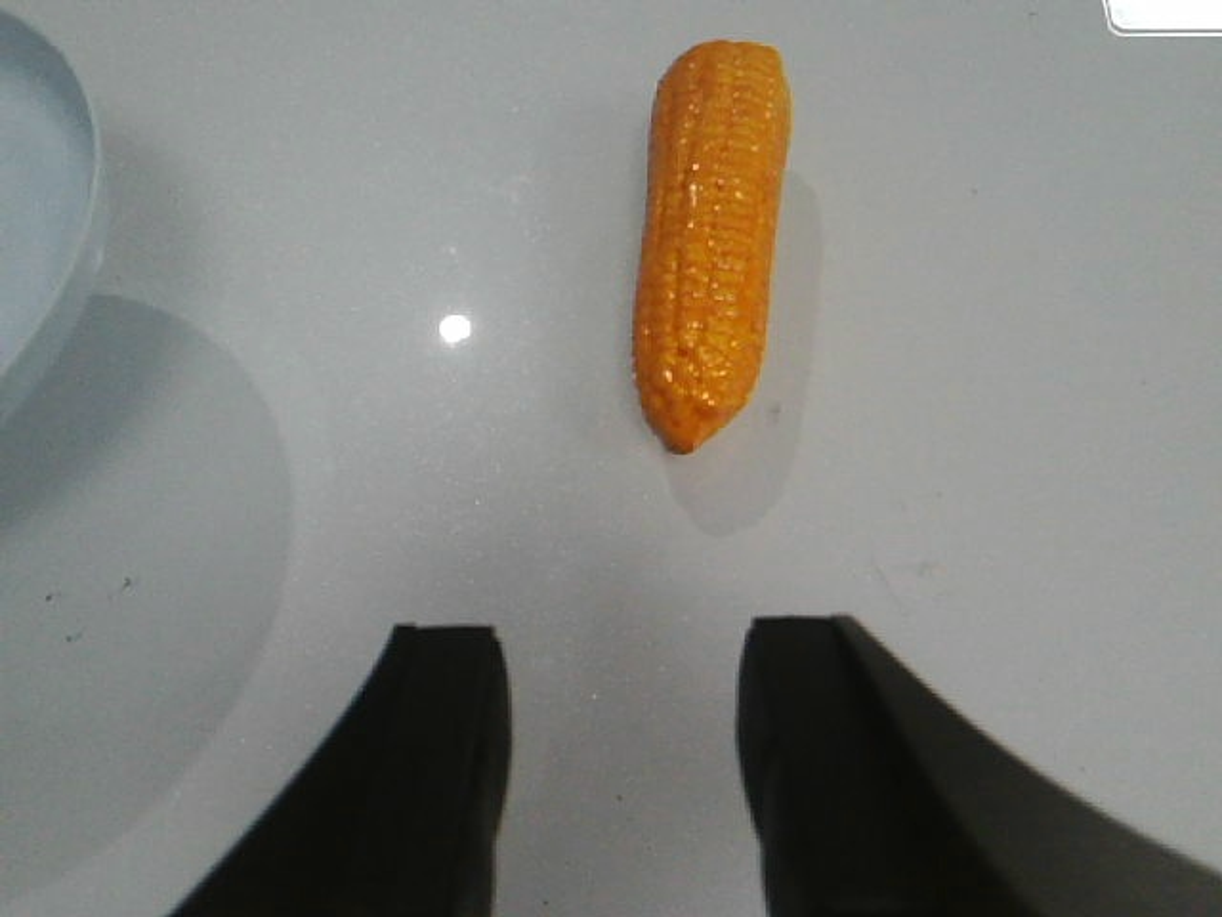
How wide is the corn, so I know how far to open the claw?
Answer:
About 38 millimeters across.
